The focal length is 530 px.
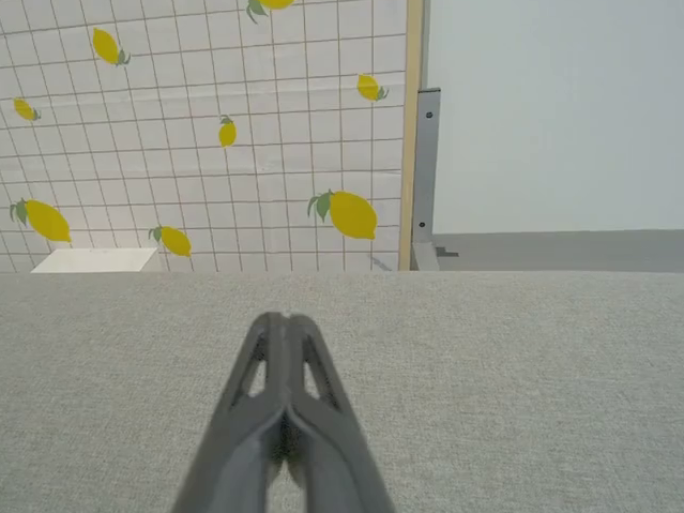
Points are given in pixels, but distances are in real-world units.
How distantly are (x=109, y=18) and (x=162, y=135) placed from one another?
0.194 meters

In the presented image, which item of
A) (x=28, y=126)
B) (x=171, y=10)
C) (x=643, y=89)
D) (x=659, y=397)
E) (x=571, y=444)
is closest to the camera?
(x=571, y=444)

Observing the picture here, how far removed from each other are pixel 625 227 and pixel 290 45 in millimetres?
748

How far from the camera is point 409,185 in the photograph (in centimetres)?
90.3

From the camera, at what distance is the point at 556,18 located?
3.139ft

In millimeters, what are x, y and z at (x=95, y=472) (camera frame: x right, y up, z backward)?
(-119, -105, -240)

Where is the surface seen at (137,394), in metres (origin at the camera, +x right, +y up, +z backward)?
(-0.117, -0.080, -0.290)

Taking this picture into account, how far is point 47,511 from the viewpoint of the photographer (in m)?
0.220

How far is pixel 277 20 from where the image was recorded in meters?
0.795

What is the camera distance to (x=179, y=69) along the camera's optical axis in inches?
32.65

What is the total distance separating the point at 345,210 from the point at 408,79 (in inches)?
9.03

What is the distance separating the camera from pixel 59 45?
81.5cm

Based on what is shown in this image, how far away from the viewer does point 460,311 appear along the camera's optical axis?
1.229 feet

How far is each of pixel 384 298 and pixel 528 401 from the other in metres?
0.130

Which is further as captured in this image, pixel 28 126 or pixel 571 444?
pixel 28 126

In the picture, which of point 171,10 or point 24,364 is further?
point 171,10

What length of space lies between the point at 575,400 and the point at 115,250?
0.894 m

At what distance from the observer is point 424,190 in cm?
108.3

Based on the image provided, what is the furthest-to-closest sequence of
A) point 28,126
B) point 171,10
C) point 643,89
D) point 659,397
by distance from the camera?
point 643,89, point 28,126, point 171,10, point 659,397

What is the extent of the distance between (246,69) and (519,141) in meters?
0.532

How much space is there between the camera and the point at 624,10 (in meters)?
0.948

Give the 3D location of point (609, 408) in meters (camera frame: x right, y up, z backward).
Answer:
(0.135, -0.078, -0.287)

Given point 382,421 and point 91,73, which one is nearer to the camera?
point 382,421
